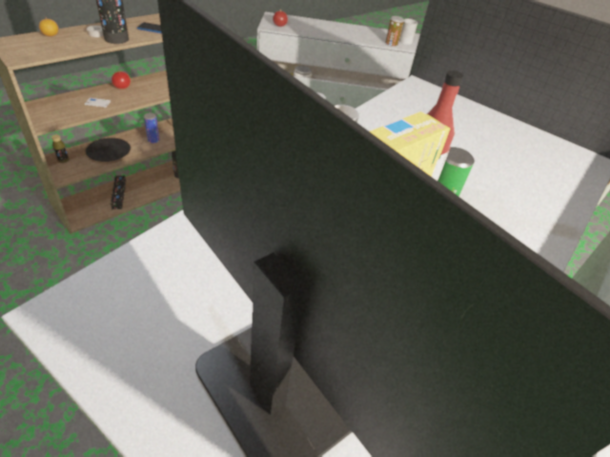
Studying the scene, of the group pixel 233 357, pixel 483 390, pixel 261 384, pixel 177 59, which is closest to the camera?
pixel 483 390

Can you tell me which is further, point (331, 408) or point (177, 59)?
point (331, 408)

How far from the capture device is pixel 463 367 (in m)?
0.297

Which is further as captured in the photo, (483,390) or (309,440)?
(309,440)

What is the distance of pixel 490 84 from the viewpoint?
4.376ft

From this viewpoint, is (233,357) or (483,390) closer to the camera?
(483,390)

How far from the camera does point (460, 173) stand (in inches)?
37.34

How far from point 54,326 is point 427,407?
595 mm

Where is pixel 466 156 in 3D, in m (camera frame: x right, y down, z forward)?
(0.350, -0.156, 0.959)

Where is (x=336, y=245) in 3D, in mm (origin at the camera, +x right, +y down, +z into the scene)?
(27, 14, 369)

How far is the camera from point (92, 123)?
2623 millimetres

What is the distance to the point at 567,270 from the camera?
2142 millimetres

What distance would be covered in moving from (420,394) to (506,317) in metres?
0.129

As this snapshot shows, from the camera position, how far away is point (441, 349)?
309 millimetres

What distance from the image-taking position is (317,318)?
0.449 m

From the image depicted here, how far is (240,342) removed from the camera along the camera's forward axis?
0.696 meters

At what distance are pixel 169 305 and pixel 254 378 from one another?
0.215 meters

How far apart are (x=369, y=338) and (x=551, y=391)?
0.523 feet

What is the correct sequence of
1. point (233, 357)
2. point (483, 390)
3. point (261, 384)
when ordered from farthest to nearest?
point (233, 357) > point (261, 384) > point (483, 390)

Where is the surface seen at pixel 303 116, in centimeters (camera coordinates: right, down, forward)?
(-0.1, -8.6, 34.1)

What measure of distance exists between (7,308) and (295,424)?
1551mm

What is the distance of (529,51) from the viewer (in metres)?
1.223

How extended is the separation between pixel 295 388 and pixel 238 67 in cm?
45.8
